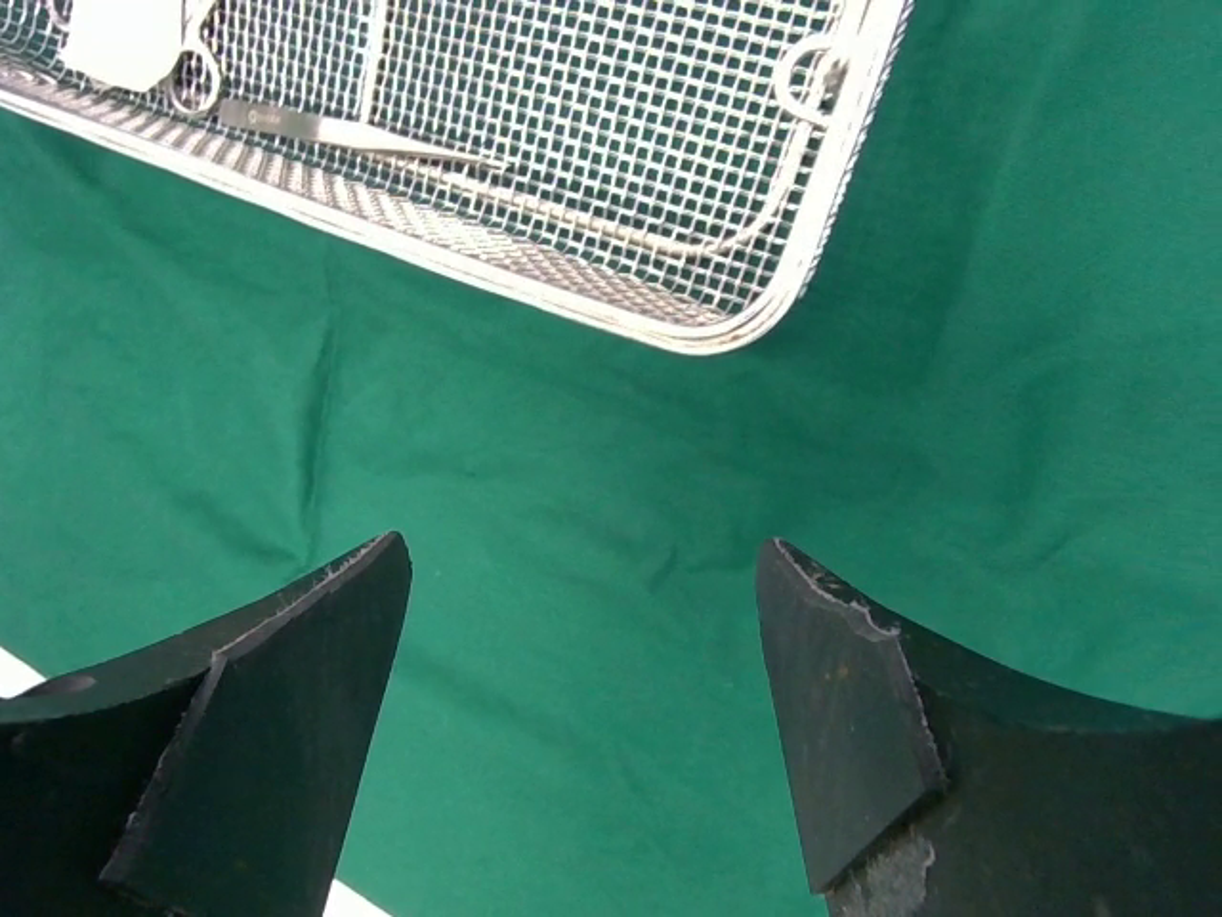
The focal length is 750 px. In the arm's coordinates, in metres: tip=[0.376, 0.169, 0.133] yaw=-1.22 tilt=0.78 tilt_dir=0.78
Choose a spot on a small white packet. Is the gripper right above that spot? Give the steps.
Small white packet: pixel (125, 42)
Spot straight below the gripper: (723, 457)
Error right in the image ≈ -0.234 m
Error up in the image ≈ 0.151 m
Image right, in the arm's axes = (cos(yaw), sin(yaw)) = (cos(-1.22), sin(-1.22)) = (0.344, -0.939)
Image up, in the arm's axes = (-sin(yaw), cos(yaw)) = (0.939, 0.344)
Move = error right · image right + error up · image up = -0.234 · (0.344, -0.939) + 0.151 · (0.939, 0.344) = (0.061, 0.272) m
Target = tip + move = (0.376, 0.169) + (0.061, 0.272) = (0.437, 0.441) m
Length of the move = √(0.061² + 0.272²) = 0.279 m
Lined up (within 0.02 m)? 0.279 ≥ 0.02, so no
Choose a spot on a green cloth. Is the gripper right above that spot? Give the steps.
Green cloth: pixel (978, 421)
Spot straight below the gripper: (723, 457)
Error right in the image ≈ 0.078 m
Error up in the image ≈ 0.017 m
Image right, in the arm's axes = (cos(yaw), sin(yaw)) = (cos(-1.22), sin(-1.22)) = (0.344, -0.939)
Image up, in the arm's axes = (-sin(yaw), cos(yaw)) = (0.939, 0.344)
Move = error right · image right + error up · image up = 0.078 · (0.344, -0.939) + 0.017 · (0.939, 0.344) = (0.043, -0.067) m
Target = tip + move = (0.376, 0.169) + (0.043, -0.067) = (0.419, 0.102) m
Length of the move = √(0.043² + (-0.067)²) = 0.080 m
Lined up (within 0.02 m)? 0.080 ≥ 0.02, so no
